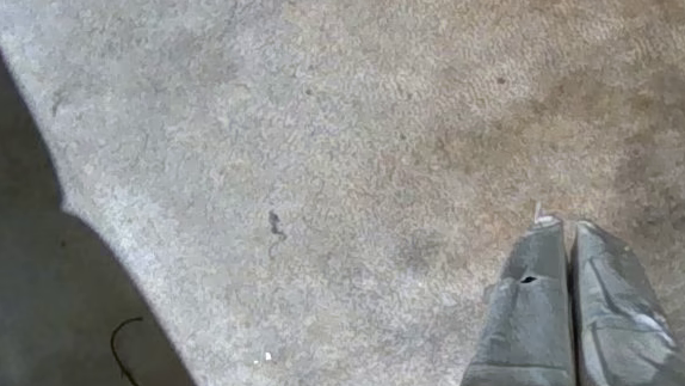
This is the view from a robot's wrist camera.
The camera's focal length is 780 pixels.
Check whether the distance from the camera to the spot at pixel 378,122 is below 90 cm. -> yes
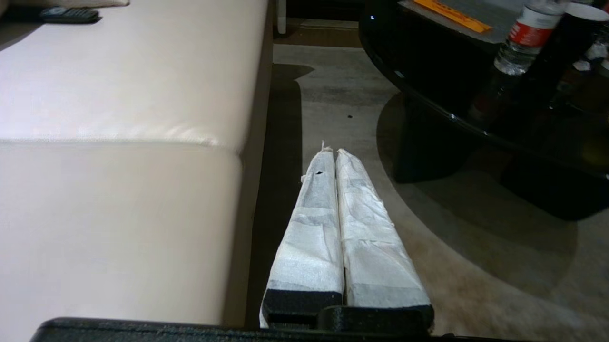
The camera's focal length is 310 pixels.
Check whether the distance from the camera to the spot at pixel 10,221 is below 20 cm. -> no
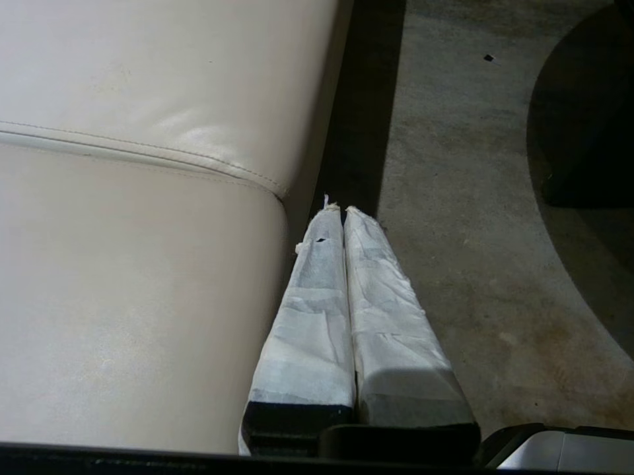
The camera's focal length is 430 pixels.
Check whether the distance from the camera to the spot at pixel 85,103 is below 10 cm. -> no
